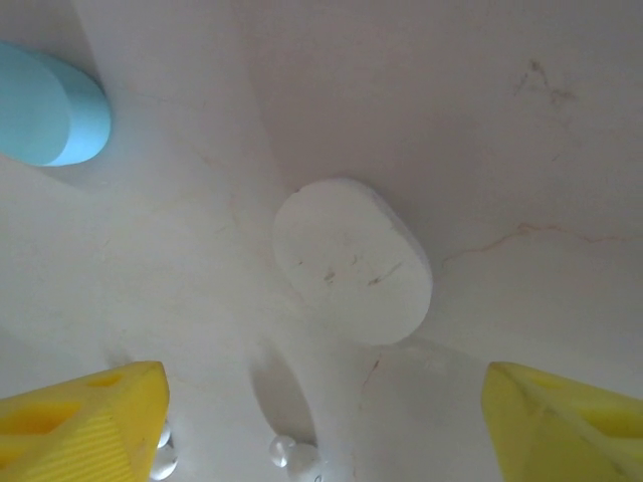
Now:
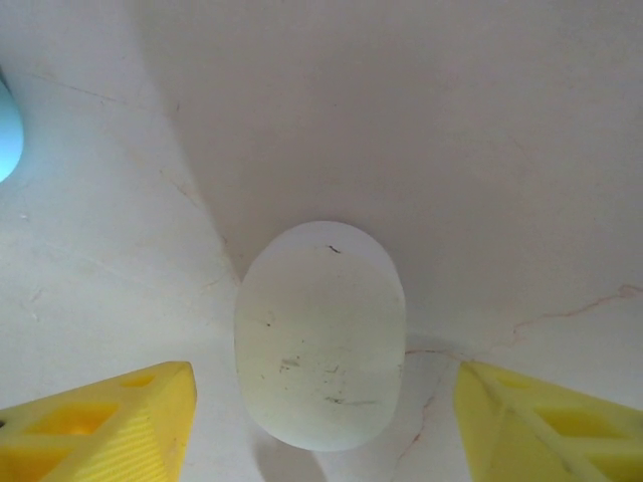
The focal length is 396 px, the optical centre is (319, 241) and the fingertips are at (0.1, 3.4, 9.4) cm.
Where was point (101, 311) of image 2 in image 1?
[148, 252]
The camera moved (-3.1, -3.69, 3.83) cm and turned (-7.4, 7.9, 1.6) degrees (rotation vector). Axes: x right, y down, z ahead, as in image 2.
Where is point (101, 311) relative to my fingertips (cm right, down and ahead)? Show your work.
Match in image 1: (148, 252)
Lens distortion: small
Corrected for the turn = (148, 252) rotated by (7.4, -7.9, -1.6) degrees = (77, 206)
Parallax in y = 206 - 311 = -105 px
Pixels from centre = 206 - 241 = -35 px
Depth = (focal length · move down - pixels from centre · move ahead) / parallax = (396 · (-3.69) - (-35) · 3.83) / (-105) = (-1461.24 - (-134.05)) / (-105) = -1327.19 / (-105) = 12.6 cm
Right of the camera = (x - centre x) · depth / focal length = (101 - 319) · 12.6 / 396 = -6.9 cm
Down from the camera = (y - centre y) · depth / focal length = (311 - 241) · 12.6 / 396 = 2.2 cm
From the fingertips = (right, down, depth) - fingertips = (-6.9, 2.2, 12.6) - (0.1, 3.4, 9.4) = (-7.0, -1.2, 3.2) cm
If I closed now, would that point be between the fingertips? no
